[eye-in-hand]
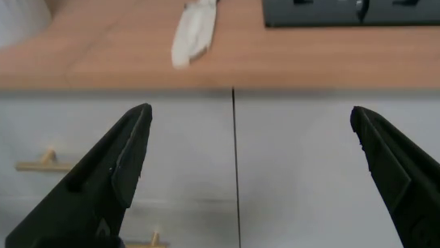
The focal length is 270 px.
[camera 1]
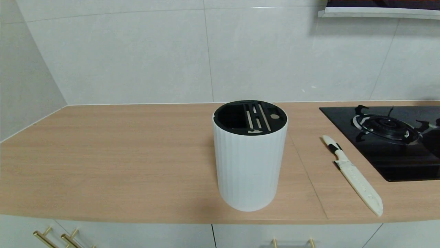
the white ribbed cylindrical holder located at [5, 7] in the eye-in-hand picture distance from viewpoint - 293 millimetres
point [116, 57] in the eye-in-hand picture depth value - 258 millimetres
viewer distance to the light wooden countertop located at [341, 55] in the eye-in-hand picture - 235 millimetres
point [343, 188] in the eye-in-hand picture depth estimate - 360 millimetres
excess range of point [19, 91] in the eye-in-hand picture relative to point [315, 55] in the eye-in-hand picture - 37 millimetres
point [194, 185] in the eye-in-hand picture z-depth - 377 millimetres
